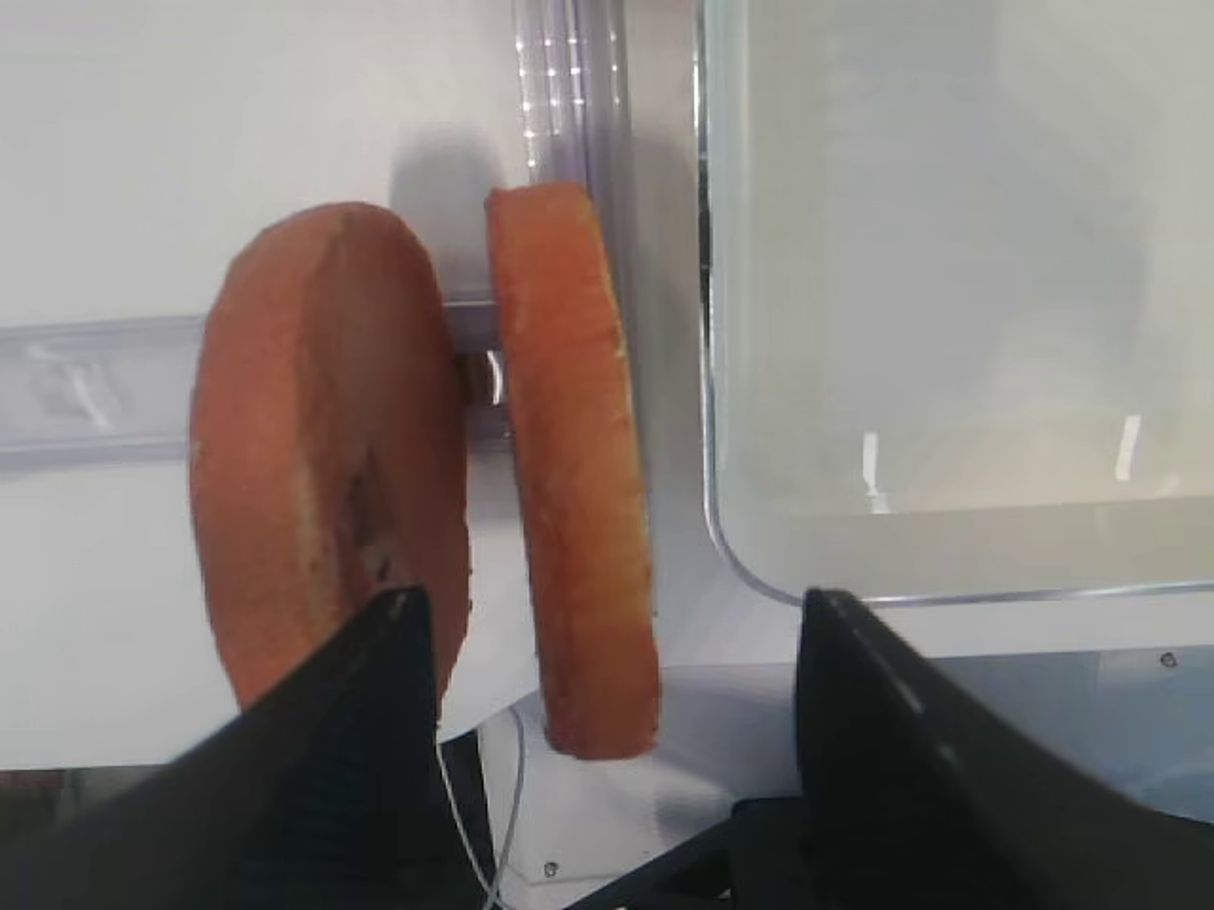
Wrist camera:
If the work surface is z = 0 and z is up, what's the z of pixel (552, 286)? 8.1 centimeters
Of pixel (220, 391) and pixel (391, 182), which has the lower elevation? pixel (391, 182)
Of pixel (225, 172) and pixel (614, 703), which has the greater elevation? pixel (614, 703)
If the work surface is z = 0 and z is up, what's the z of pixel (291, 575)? 10.1 centimeters
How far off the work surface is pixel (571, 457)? 9.6 centimeters
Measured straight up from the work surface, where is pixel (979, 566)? 1.8 centimeters
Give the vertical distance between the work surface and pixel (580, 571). 10.1 centimeters
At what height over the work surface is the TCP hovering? 10.4 centimeters
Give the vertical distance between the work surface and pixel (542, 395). 9.1 centimeters
